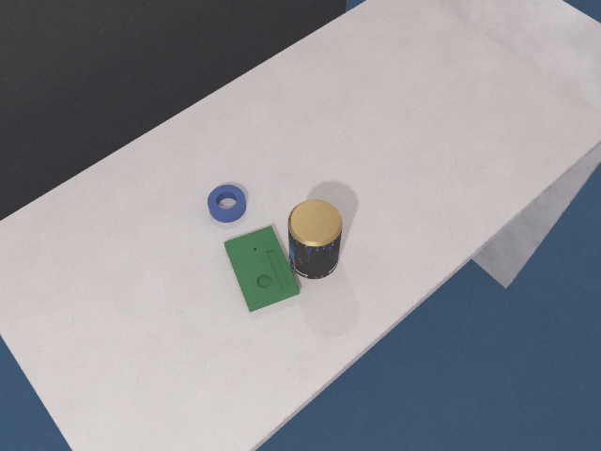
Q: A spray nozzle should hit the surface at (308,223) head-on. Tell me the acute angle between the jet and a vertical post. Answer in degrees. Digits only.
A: 0
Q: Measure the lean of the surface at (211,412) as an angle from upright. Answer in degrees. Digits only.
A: 90
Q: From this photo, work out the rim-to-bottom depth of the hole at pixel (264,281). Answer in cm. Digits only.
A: 0.7
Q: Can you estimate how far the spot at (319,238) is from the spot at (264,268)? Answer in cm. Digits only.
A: 12.2
